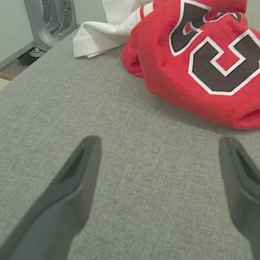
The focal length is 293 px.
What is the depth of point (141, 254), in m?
0.162
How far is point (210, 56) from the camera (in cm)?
20.8
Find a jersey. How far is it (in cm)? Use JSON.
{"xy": [210, 74], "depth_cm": 20.8}
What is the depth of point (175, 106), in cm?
23.0
